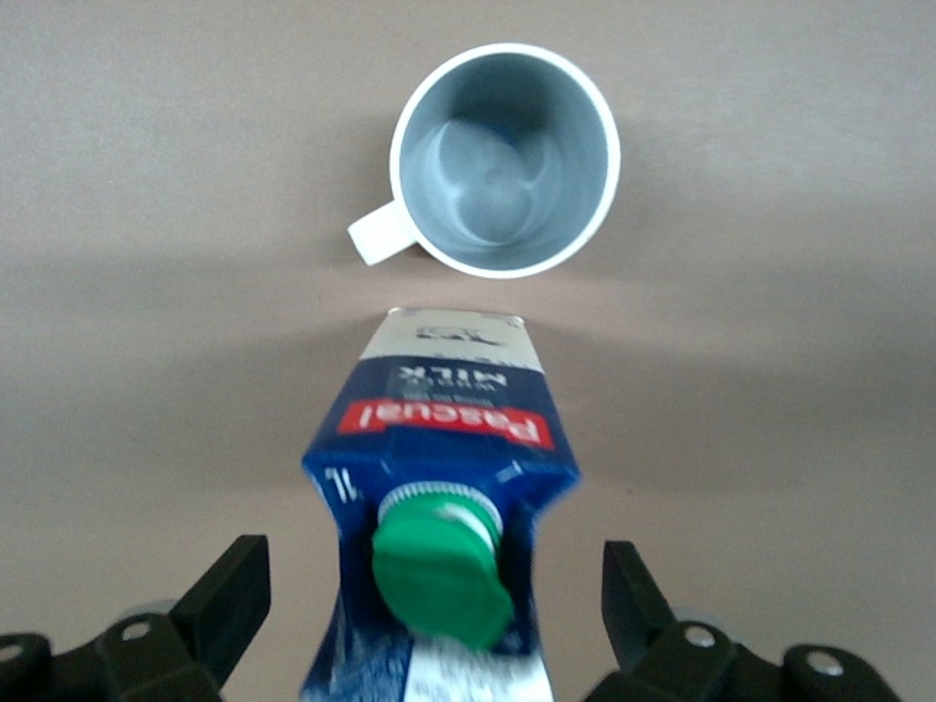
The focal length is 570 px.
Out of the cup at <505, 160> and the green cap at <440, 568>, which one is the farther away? the cup
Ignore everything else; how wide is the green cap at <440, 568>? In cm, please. 3.2 cm
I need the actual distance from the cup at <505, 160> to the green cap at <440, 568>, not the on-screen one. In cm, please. 21.3 cm
